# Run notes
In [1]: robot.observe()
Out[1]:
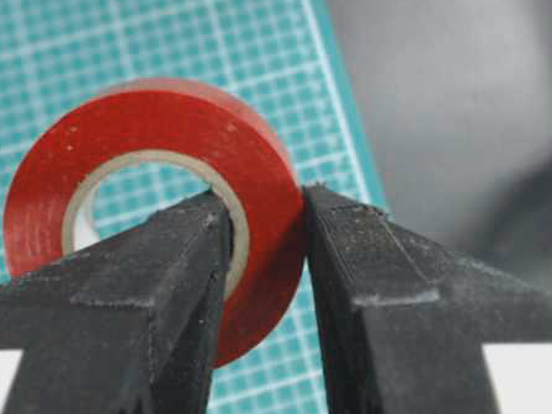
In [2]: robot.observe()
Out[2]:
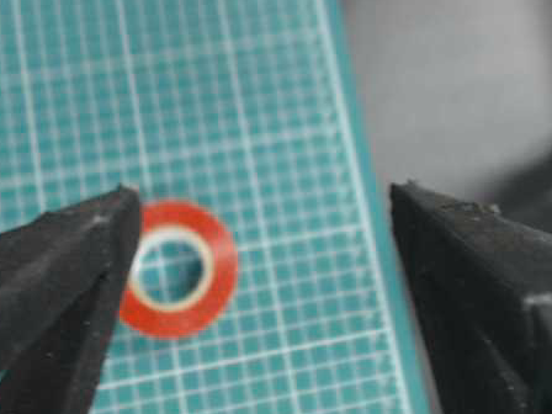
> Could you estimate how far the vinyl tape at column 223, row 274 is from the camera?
349 millimeters
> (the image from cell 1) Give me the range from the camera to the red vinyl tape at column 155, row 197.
400 millimeters
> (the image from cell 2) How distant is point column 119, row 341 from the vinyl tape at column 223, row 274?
59 millimeters
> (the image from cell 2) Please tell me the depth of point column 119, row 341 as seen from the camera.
361 millimeters
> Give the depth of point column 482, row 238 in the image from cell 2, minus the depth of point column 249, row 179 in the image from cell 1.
-27 millimeters
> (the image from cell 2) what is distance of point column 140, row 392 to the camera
357 millimeters
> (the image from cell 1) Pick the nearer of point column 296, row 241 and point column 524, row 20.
point column 296, row 241
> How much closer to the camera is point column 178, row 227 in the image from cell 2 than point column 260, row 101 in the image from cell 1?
54 millimeters
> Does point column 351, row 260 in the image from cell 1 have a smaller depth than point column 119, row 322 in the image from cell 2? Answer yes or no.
yes
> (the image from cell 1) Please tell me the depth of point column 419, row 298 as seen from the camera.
95 millimeters
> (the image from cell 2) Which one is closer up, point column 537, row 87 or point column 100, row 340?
point column 100, row 340
